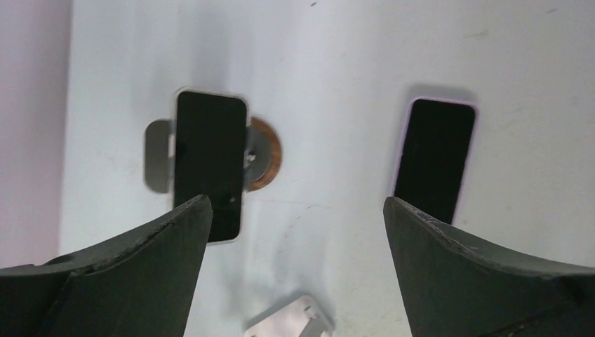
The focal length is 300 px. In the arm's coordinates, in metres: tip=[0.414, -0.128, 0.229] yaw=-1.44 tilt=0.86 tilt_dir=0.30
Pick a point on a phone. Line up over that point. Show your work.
Phone: pixel (440, 123)
Where the gripper would land: (330, 176)
Gap right in the image ≈ 0.123 m
Gap up in the image ≈ 0.060 m
Image right, in the arm's axes = (cos(yaw), sin(yaw)) = (cos(-1.44), sin(-1.44)) = (0.130, -0.991)
Image up, in the arm's axes = (-sin(yaw), cos(yaw)) = (0.991, 0.130)
Move = gap right × image right + gap up × image up = 0.123 × (0.130, -0.991) + 0.060 × (0.991, 0.130) = (0.075, -0.114) m
Goal = tip + move = (0.414, -0.128) + (0.075, -0.114) = (0.489, -0.242) m
Length of the move = √(0.075² + (-0.114)²) = 0.136 m
Already lined up (within 0.02 m)? 0.136 ≥ 0.02, so no
